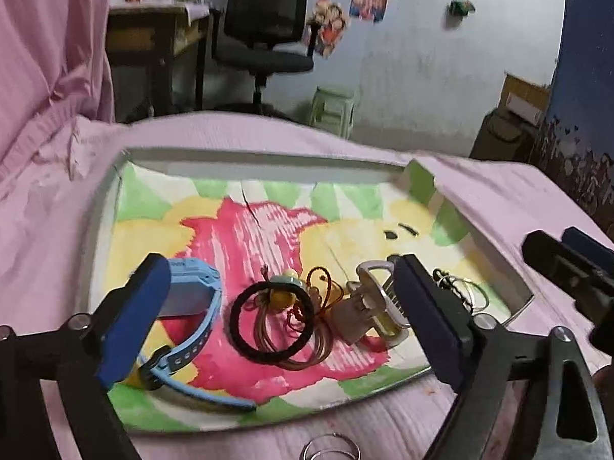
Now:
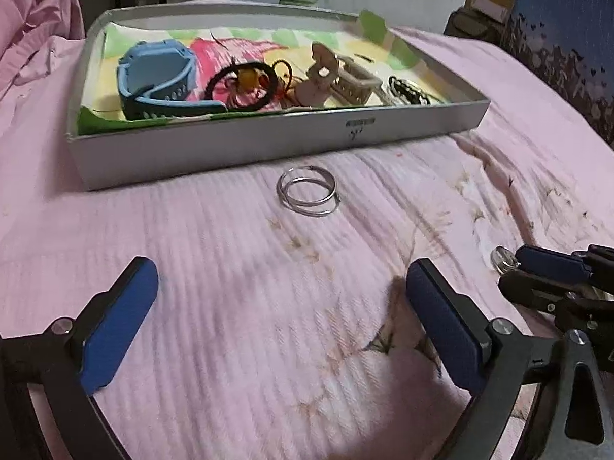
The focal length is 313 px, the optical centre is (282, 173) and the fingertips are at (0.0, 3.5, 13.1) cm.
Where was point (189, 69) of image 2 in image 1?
[213, 312]
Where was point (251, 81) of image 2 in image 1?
[283, 304]
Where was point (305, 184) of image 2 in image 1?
[329, 456]
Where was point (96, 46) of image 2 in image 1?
[109, 201]
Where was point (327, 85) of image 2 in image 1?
[368, 317]
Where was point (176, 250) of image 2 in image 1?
out of view
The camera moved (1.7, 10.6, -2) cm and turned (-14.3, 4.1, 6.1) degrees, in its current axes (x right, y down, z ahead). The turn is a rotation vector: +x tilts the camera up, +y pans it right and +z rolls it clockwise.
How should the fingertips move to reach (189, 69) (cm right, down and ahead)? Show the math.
In image 1: (213, 312)
Lens distortion: too large to triangulate
Estimated depth ≈ 18.6 cm
Right of the camera ≈ -5.9 cm
Down from the camera ≈ -6.6 cm
From the fingertips = (right, down, depth) - fingertips = (-5.9, -6.6, 18.6) - (0.0, 3.5, 13.1) = (-5.9, -10.1, 5.5) cm
Between the fingers? no
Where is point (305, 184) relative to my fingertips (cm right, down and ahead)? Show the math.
In image 1: (329, 456)
Lens distortion: too large to triangulate
Estimated depth ≈ 16.4 cm
Right of the camera = (x - centre x) * depth / focal length = (305 - 282) * 16.4 / 313 = 1.2 cm
Down from the camera = (y - centre y) * depth / focal length = (184 - 173) * 16.4 / 313 = 0.6 cm
From the fingertips = (right, down, depth) - fingertips = (1.2, 0.6, 16.4) - (0.0, 3.5, 13.1) = (1.2, -2.9, 3.3) cm
Between the fingers? no
